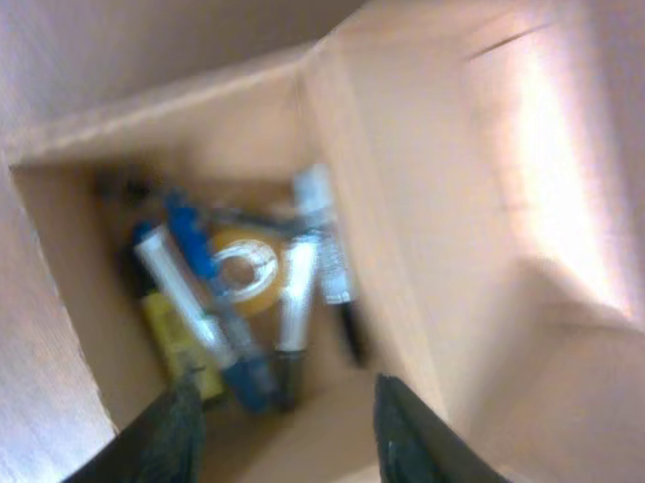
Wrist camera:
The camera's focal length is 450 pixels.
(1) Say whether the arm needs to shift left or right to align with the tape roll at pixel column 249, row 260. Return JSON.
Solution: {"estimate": "left"}
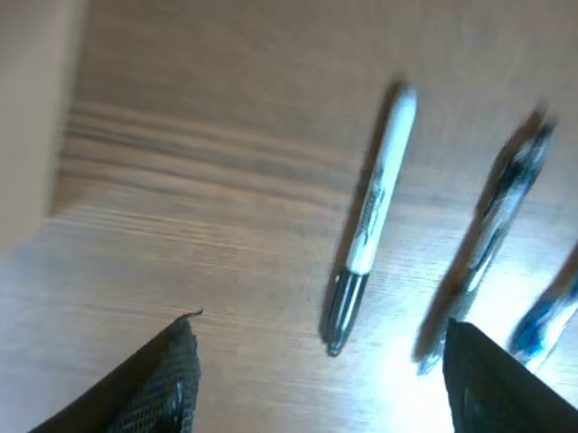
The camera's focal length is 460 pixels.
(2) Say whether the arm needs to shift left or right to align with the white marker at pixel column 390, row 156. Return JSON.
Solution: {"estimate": "right"}
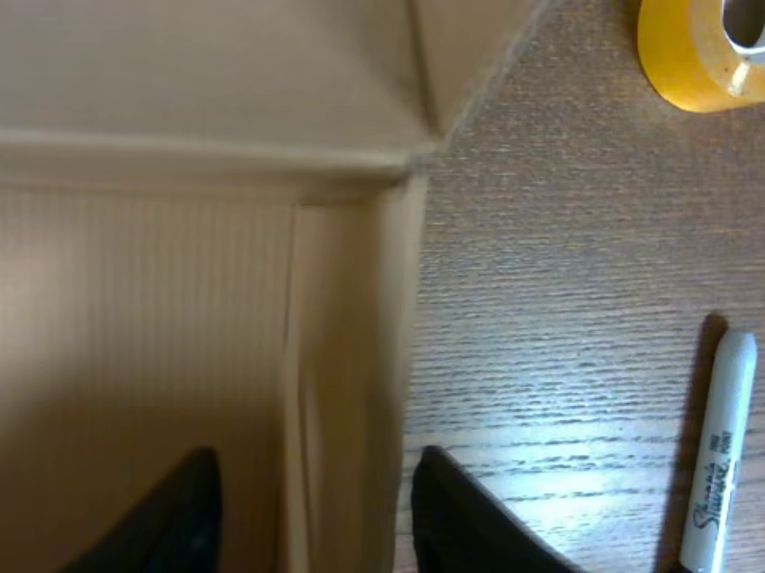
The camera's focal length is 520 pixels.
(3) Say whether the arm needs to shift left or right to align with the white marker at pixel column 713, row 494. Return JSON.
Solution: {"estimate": "right"}
